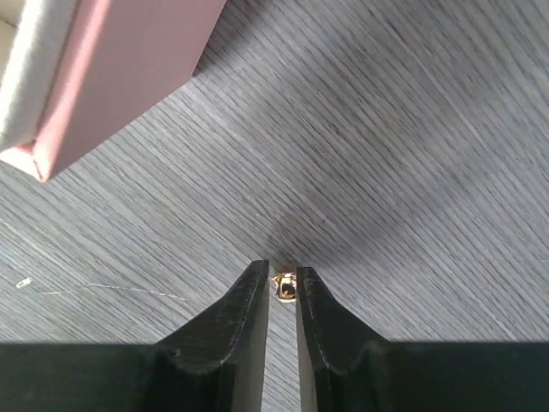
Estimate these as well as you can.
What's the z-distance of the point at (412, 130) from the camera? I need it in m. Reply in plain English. Approximately 0.132 metres.
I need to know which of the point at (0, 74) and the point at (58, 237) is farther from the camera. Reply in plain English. The point at (58, 237) is further.
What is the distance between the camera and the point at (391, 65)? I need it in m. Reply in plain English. Roughly 0.124 metres from the viewpoint.
